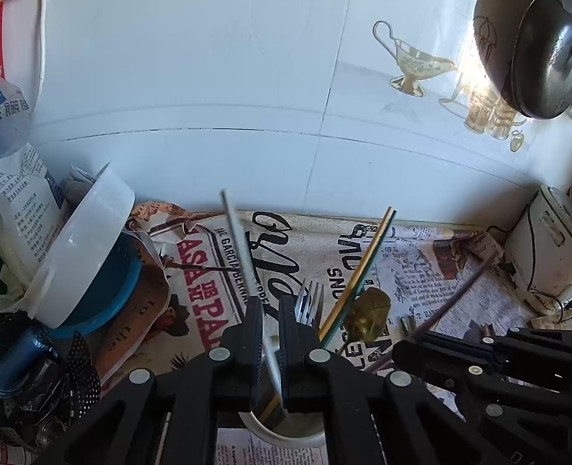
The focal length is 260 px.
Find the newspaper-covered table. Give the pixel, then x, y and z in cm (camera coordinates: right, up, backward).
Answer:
(421, 263), at (23.8, -5.2, -41.0)

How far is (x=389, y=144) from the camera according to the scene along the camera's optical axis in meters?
0.31

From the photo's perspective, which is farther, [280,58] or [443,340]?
[280,58]

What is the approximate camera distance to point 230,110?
0.26 metres

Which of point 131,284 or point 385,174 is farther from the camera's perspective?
point 385,174

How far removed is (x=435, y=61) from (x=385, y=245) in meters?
0.30

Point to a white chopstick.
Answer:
[239,241]

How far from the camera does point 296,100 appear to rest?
10.16 inches

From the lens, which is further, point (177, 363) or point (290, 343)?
point (177, 363)

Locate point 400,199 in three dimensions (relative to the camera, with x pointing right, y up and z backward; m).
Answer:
(0.180, 0.053, -0.379)

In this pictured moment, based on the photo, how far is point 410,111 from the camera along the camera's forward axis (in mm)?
275

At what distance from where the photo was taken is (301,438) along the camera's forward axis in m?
0.14

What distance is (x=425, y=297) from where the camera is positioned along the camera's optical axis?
35.6cm

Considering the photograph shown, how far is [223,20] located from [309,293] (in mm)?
333

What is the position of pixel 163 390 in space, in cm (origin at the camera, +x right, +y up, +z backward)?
(-3.6, -4.7, -6.1)

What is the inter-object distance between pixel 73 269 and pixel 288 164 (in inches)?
10.26

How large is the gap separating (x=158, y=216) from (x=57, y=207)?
0.13 m

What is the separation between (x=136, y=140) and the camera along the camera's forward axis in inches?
10.05

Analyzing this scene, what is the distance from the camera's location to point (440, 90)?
25.4 centimetres
